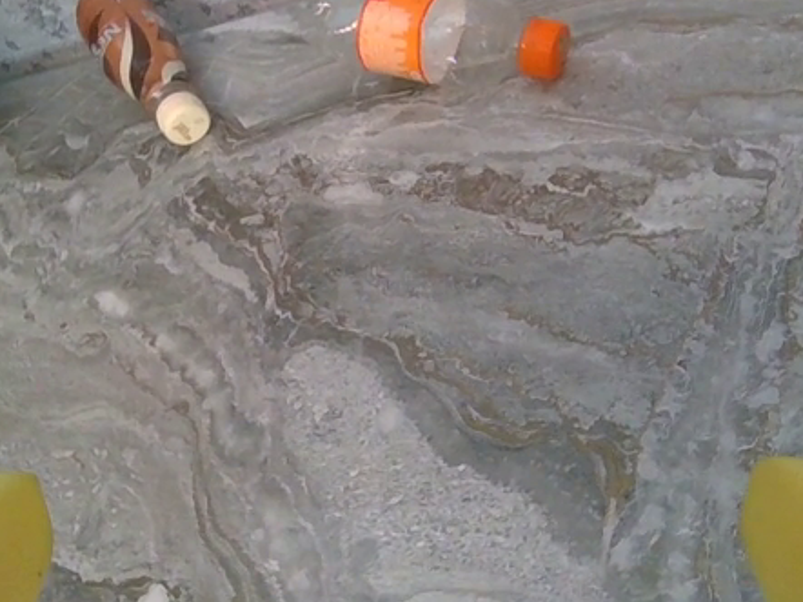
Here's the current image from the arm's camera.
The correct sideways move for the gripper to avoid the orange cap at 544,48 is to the left.
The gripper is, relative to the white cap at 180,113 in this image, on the right.
